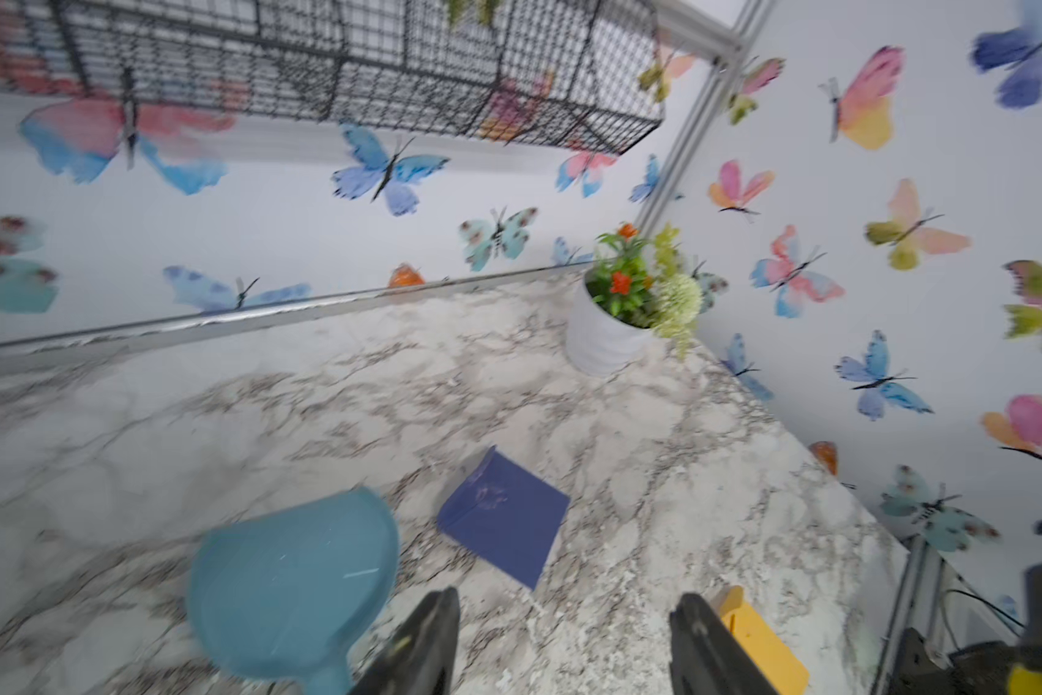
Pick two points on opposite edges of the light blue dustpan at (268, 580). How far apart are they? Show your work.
Physical span ~ 14.1 cm
Endpoints: (198, 552), (371, 623)
Apparent span = sqrt((371 - 198)**2 + (623 - 552)**2) = 187 px
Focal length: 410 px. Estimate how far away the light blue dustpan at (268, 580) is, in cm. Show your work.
Distance = focal length * physical span / apparent span = 410 * 14.1 / 187 = 30.9 cm
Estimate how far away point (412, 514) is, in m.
0.402
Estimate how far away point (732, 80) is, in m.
0.709
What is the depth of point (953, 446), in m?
0.640
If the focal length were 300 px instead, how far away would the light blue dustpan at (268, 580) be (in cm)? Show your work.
Distance = focal length * physical span / apparent span = 300 * 14.1 / 187 = 22.6 cm
